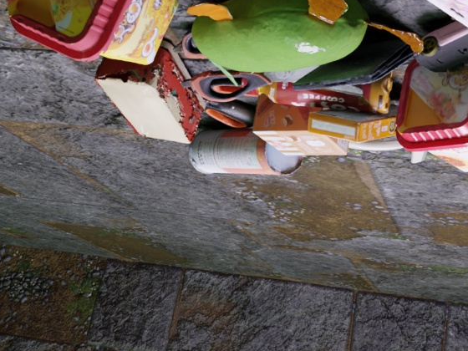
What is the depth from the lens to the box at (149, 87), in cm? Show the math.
Edge pixels: (120, 61), (185, 144)
True span parallel to the image plane ≈ 13.5 cm
Span in pixels = √((185 - 120)² + (144 - 61)²) = 105 px
Focal length ≈ 770 px
Depth = focal length · true span / span in pixels = 770 · 13.5 / 105 = 99.0 cm
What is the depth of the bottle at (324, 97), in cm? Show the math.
Edge pixels: (258, 94), (392, 84)
True span parallel to the image plane ≈ 15.9 cm
Span in pixels = √((392 - 258)² + (94 - 84)²) = 134 px
Depth = focal length · true span / span in pixels = 770 · 15.9 / 134 = 91.4 cm
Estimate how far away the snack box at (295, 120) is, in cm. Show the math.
Edge pixels: (254, 119), (348, 146)
True span parallel to the image plane ≈ 12.7 cm
Span in pixels = √((348 - 254)² + (146 - 119)²) = 98 px
Depth = focal length · true span / span in pixels = 770 · 12.7 / 98 = 99.8 cm
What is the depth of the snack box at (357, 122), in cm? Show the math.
Edge pixels: (308, 128), (395, 123)
True span parallel to the image plane ≈ 10.6 cm
Span in pixels = √((395 - 308)² + (128 - 123)²) = 87 px
Depth = focal length · true span / span in pixels = 770 · 10.6 / 87 = 93.8 cm
